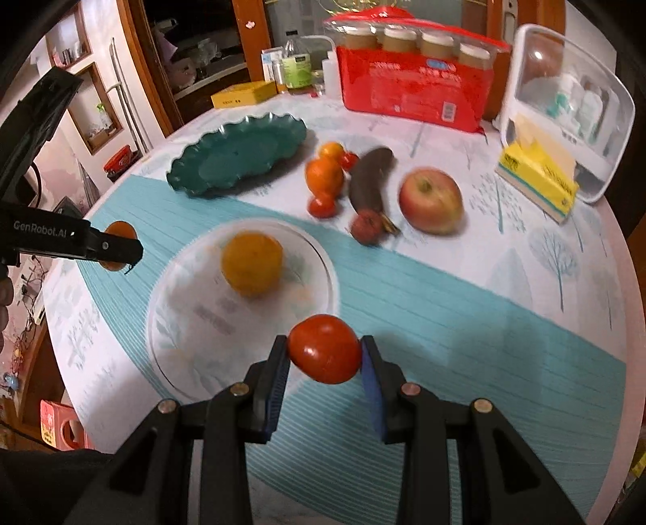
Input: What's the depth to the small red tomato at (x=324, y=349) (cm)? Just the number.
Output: 10.3
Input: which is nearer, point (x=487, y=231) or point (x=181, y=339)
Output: point (x=181, y=339)
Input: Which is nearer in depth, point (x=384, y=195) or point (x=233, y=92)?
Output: point (x=384, y=195)
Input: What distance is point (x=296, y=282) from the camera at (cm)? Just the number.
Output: 22.4
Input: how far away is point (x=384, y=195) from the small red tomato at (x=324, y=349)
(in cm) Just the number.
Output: 22.8
